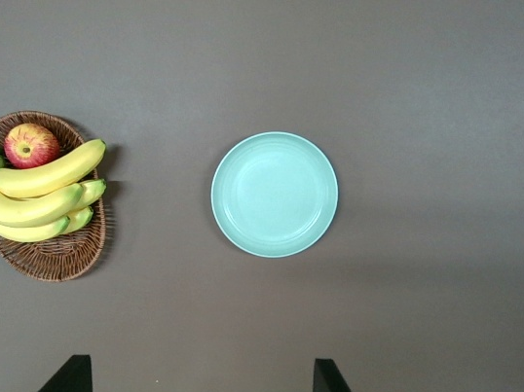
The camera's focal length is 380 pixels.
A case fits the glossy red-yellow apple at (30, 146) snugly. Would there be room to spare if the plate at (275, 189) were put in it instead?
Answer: No
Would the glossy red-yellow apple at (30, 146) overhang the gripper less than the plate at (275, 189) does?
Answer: Yes
